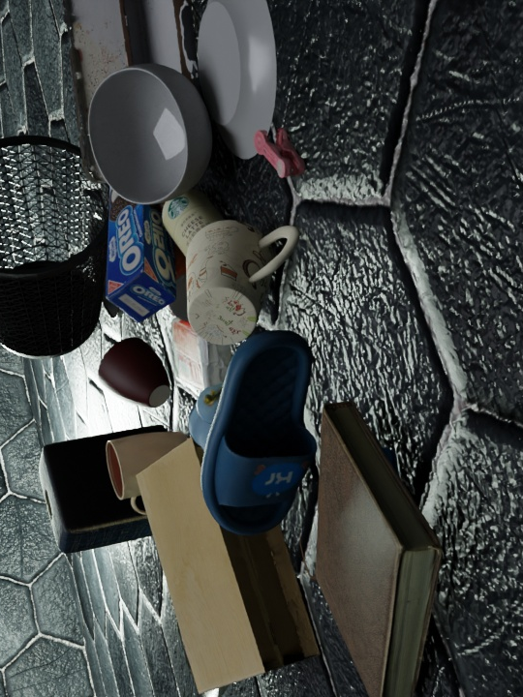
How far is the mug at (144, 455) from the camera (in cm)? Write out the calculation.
Endpoints: (107, 441), (186, 441)
Real size ≈ 10.6 cm
Size in pixels = 186 − 107 = 79 px
Focal length ≈ 890 px
Distance = focal length × real size ÷ size in pixels = 890 × 10.6 ÷ 79 = 119.4 cm
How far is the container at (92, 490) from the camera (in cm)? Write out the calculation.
Endpoints: (102, 434), (102, 546)
Real size ≈ 16.0 cm
Size in pixels = 546 − 434 = 112 px
Distance = focal length × real size ÷ size in pixels = 890 × 16.0 ÷ 112 = 127.1 cm
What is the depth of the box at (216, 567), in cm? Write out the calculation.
Endpoints: (185, 441), (260, 674)
Real size ≈ 26.1 cm
Size in pixels = √((260 − 185)² + (674 − 441)²) = 245 px
Distance = focal length × real size ÷ size in pixels = 890 × 26.1 ÷ 245 = 94.8 cm
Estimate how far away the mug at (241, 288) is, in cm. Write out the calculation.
Endpoints: (233, 220), (233, 345)
Real size ≈ 10.8 cm
Size in pixels = 345 − 220 = 125 px
Distance = focal length × real size ÷ size in pixels = 890 × 10.8 ÷ 125 = 76.9 cm
